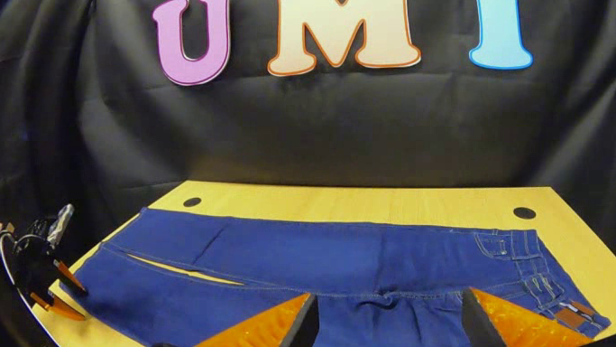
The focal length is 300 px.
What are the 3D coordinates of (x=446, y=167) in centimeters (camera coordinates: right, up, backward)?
(34.8, 1.7, -67.3)

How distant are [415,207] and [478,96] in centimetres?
34.1

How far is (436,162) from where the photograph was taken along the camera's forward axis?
0.672 m

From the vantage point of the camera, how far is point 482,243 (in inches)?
16.44

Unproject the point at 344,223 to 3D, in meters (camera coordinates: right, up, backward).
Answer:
(0.068, -0.110, -0.554)

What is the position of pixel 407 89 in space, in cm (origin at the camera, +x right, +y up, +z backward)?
(22.0, 22.2, -61.2)

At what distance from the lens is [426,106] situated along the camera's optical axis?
0.618 metres

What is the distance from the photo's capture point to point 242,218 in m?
0.623

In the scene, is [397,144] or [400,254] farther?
[397,144]

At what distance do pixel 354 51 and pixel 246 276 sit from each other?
0.558 meters

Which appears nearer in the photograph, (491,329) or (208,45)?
(491,329)

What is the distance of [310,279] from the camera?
412 mm

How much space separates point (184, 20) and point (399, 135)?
67.0 centimetres

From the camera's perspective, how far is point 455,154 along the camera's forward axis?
2.140 ft

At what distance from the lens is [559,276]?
28.9 centimetres

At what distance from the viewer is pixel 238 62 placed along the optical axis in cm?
65.4

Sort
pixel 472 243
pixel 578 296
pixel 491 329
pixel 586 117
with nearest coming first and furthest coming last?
pixel 491 329 < pixel 578 296 < pixel 472 243 < pixel 586 117

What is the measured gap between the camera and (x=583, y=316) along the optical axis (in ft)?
0.665

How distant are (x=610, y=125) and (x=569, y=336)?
3.094 feet

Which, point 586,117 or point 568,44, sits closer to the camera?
point 568,44

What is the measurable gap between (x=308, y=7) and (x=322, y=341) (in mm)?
715

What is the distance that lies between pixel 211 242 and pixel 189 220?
12.7 cm

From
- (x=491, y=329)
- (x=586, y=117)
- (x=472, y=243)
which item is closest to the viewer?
(x=491, y=329)
